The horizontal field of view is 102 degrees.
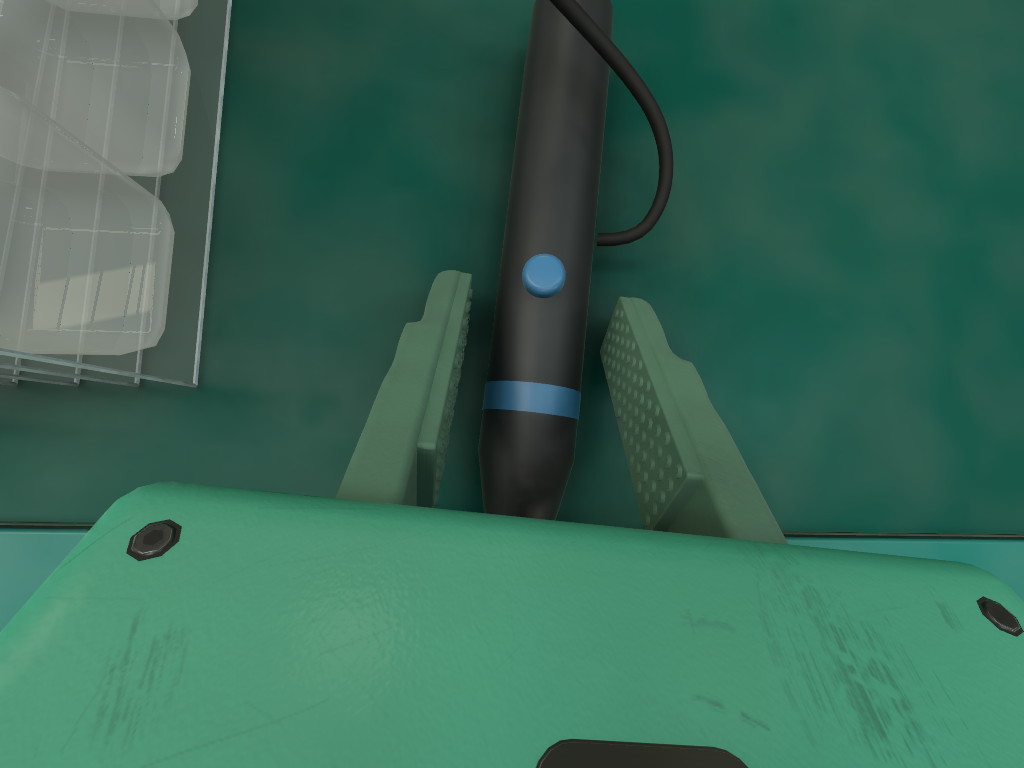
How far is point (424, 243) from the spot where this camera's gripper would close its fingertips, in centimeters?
4.4

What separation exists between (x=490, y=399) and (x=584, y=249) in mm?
52

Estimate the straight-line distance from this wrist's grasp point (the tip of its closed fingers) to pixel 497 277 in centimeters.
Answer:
1.7

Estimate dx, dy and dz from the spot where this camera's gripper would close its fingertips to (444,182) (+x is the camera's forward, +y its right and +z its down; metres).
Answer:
(0.005, -0.033, -0.042)

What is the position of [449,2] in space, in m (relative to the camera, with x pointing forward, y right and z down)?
(0.156, -0.024, -0.144)

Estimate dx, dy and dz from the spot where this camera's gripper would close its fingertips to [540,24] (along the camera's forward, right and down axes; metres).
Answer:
(-0.010, 0.000, -0.086)

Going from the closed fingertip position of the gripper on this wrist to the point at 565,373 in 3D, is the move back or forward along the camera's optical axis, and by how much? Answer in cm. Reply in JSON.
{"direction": "back", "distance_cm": 2.7}

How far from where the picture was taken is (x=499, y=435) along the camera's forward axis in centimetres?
11.4

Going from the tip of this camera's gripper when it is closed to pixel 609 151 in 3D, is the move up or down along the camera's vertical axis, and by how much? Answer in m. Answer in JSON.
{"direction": "up", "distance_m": 0.058}

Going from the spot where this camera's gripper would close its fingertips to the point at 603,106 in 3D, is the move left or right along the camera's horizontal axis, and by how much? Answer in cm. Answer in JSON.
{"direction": "right", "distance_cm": 2.0}

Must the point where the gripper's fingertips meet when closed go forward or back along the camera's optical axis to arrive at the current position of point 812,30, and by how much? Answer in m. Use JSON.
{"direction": "forward", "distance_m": 0.029}

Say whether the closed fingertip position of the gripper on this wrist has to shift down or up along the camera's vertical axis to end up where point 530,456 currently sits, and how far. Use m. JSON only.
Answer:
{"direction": "down", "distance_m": 0.048}

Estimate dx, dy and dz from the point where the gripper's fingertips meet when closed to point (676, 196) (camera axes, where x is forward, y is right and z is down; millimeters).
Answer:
(13, 53, -41)

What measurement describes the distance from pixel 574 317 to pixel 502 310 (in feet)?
0.07

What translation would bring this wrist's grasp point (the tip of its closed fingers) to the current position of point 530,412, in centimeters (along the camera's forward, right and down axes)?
(-3.1, -0.4, 3.7)

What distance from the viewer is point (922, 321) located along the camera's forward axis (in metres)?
0.16

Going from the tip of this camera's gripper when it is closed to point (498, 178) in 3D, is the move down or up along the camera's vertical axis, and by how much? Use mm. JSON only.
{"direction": "up", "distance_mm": 45}

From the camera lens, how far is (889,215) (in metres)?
0.17

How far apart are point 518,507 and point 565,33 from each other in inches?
5.60

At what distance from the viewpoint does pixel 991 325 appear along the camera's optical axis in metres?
0.16
